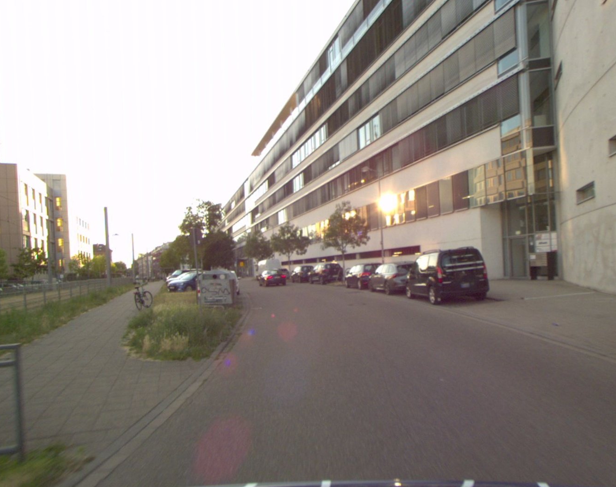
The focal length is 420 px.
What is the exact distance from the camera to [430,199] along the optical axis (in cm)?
2685

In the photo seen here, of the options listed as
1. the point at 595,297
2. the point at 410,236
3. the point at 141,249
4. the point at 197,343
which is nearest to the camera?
the point at 197,343

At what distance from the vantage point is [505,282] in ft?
68.7

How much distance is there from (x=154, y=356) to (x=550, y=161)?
70.1 feet

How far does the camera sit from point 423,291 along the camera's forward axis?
14.2 meters

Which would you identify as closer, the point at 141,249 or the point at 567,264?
the point at 567,264

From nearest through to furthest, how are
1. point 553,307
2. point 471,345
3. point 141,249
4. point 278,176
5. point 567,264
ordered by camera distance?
point 471,345
point 553,307
point 567,264
point 141,249
point 278,176

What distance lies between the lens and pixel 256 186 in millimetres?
80763

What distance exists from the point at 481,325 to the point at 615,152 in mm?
7290

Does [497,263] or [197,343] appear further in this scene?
[497,263]

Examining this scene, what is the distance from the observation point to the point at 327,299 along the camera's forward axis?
19.9 meters

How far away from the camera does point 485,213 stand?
74.4ft

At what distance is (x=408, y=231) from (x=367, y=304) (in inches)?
562

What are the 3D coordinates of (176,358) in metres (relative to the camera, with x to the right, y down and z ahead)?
(-2.50, 2.20, 8.05)

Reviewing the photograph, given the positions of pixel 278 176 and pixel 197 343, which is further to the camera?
pixel 278 176

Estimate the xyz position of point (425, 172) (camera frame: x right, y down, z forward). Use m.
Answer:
(7.66, -4.55, 27.34)

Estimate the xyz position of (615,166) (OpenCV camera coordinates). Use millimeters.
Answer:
(9046, -2246, 12129)

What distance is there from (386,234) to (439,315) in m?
21.0

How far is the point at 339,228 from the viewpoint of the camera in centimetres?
2869

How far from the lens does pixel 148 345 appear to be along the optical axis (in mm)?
8948

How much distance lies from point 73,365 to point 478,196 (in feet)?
67.6

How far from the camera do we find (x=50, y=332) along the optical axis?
12.2 m

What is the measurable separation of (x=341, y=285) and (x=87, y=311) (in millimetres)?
15594
